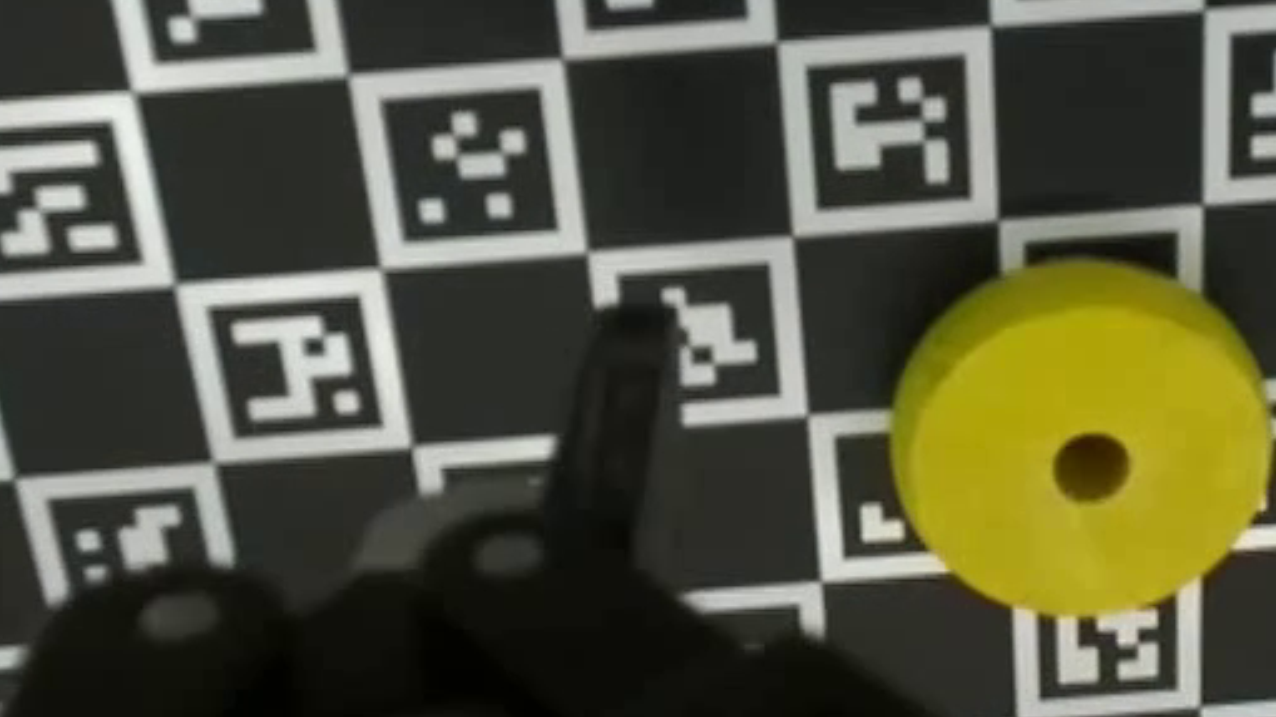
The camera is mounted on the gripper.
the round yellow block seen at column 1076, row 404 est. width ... 3.6 cm
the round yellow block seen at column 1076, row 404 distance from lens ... 17.4 cm
